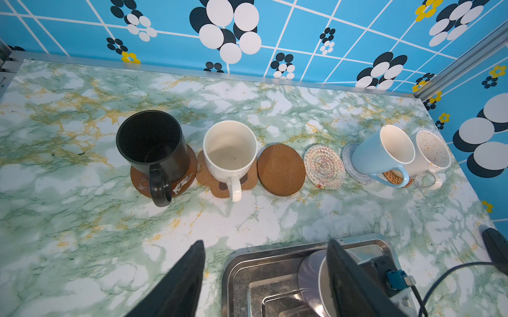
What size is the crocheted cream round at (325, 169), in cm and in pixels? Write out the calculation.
Actual span ≈ 10.3 cm
Edges: (320, 144), (329, 189)
Apparent span = √((329 − 320)² + (189 − 144)²) = 46 px
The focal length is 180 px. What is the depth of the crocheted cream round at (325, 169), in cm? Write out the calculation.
Distance from the camera = focal length × actual span ÷ apparent span = 180 × 10.3 ÷ 46 = 40.3 cm
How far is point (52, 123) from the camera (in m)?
0.32
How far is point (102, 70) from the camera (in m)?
0.39
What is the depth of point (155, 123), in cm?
28.2
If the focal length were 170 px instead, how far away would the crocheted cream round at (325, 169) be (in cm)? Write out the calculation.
Distance from the camera = focal length × actual span ÷ apparent span = 170 × 10.3 ÷ 46 = 38.1 cm
